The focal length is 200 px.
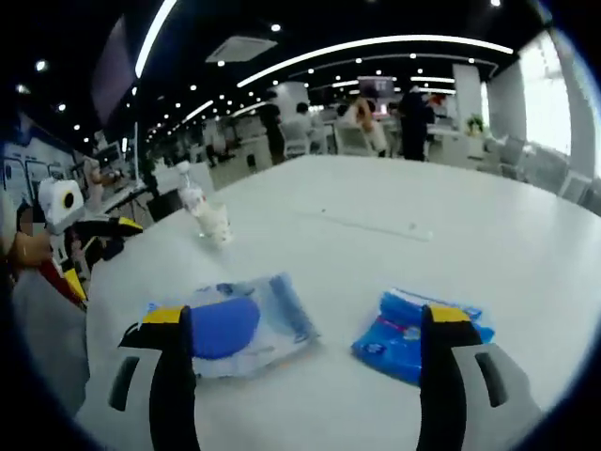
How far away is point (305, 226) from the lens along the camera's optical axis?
397 mm

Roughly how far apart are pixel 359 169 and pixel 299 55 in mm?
4224

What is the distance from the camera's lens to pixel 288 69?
411.3 cm

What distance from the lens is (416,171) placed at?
0.63 meters

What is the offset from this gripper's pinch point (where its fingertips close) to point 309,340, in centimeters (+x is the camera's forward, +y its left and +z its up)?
(3.6, 0.6, -5.6)

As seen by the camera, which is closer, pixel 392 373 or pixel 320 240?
pixel 392 373

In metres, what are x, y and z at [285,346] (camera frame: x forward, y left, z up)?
(0.163, 0.017, -0.118)

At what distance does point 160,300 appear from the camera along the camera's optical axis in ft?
0.82

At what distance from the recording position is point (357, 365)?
0.15 metres

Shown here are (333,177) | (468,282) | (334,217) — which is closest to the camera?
(468,282)

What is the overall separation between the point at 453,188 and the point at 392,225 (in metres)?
0.31

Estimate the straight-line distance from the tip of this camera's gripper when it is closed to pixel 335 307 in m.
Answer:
0.10

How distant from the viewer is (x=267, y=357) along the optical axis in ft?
0.50

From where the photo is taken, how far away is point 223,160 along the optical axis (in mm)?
4757

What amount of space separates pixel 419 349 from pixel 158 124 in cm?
563.5

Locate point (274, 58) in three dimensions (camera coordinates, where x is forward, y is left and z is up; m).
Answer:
(3.208, 0.640, 3.540)

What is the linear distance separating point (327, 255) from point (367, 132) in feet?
7.04

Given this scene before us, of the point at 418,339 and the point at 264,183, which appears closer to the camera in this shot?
the point at 418,339

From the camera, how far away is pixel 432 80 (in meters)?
3.45

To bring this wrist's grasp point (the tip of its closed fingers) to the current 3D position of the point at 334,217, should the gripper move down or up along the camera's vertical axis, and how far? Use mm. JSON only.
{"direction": "up", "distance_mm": 65}

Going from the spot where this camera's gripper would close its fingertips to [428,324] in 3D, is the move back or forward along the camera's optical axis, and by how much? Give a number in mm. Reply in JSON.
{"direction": "back", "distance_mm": 53}

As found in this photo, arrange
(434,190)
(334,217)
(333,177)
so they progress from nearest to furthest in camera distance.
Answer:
(334,217) → (434,190) → (333,177)

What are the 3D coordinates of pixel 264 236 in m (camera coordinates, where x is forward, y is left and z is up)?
(0.389, 0.079, -0.028)

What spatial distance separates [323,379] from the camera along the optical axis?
0.466 feet

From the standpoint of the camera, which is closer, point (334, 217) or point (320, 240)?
point (320, 240)

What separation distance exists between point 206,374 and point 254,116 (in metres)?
5.60

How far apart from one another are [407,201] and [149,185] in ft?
3.02
